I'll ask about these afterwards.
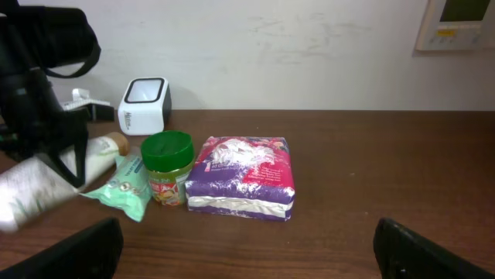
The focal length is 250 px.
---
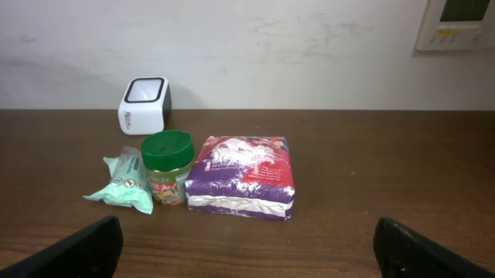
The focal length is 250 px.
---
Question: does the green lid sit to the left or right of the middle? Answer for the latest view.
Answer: Left.

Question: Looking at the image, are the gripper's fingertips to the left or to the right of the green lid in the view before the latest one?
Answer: Right.

